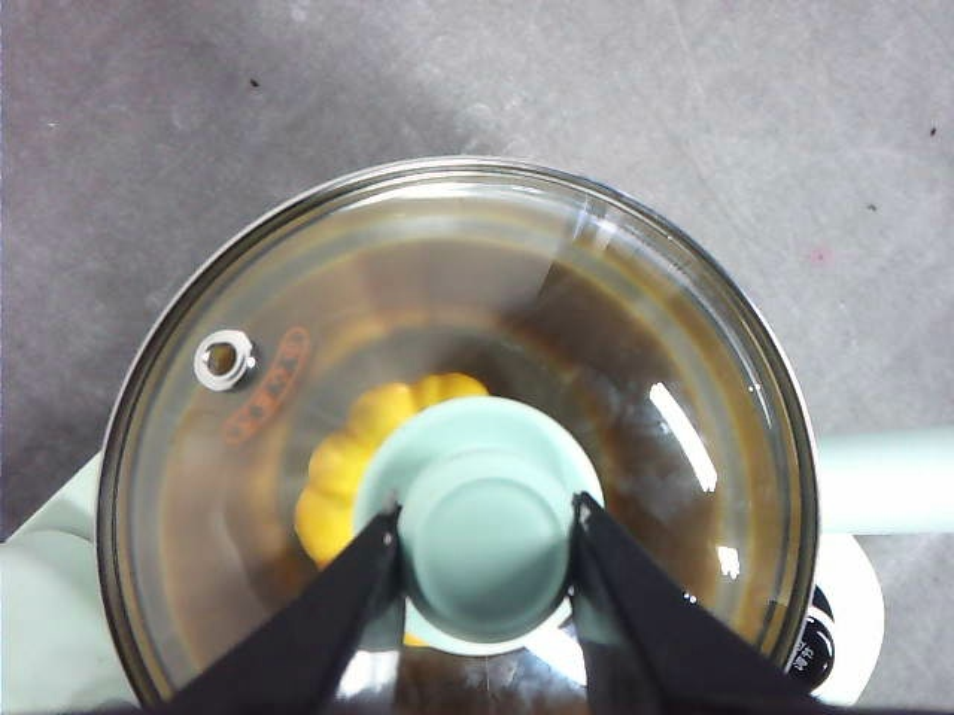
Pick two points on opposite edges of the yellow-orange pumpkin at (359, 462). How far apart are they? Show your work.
True span ≈ 4.9 cm
Endpoints: (295, 531), (444, 374)
Span in pixels = √((444 - 295)² + (531 - 374)²) = 216 px
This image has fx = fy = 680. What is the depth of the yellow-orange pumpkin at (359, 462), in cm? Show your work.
Distance = focal length · true span / span in pixels = 680 · 4.9 / 216 = 15.4 cm
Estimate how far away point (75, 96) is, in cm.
29.3
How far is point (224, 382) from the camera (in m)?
0.15
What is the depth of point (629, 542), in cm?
10.0
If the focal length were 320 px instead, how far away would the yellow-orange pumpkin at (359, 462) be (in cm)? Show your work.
Distance = focal length · true span / span in pixels = 320 · 4.9 / 216 = 7.3 cm
